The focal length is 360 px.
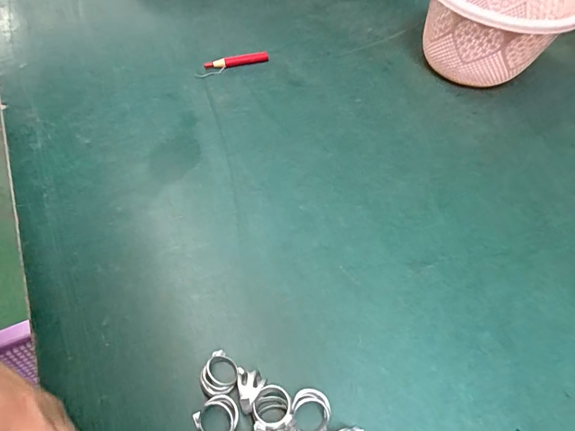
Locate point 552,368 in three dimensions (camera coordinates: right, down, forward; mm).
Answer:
(175, 101, 250)

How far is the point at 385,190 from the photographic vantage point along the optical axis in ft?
1.08

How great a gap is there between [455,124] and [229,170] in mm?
240

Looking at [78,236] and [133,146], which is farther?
[133,146]

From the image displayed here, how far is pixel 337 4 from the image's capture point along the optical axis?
0.51 meters

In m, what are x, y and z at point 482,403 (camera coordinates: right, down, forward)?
(0.122, 0.118, 0.234)

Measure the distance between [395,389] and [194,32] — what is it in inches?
16.82

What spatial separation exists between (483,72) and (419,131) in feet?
0.32

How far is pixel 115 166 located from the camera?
314mm

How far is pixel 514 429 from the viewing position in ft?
0.74

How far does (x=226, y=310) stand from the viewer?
25.1cm

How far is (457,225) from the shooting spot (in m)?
0.31

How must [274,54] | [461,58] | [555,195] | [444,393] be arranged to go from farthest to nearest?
[274,54] → [461,58] → [555,195] → [444,393]

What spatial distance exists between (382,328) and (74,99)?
1.168 feet

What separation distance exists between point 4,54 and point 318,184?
0.37m

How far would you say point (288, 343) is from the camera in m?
0.24

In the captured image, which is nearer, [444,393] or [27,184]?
[444,393]

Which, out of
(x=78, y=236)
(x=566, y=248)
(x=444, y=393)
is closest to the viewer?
(x=444, y=393)

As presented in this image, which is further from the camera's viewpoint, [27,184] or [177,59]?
[177,59]

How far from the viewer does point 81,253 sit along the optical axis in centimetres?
26.3

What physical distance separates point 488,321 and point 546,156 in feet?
0.66

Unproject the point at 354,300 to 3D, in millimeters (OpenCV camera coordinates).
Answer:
(48, 62, 264)

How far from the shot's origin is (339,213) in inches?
12.21
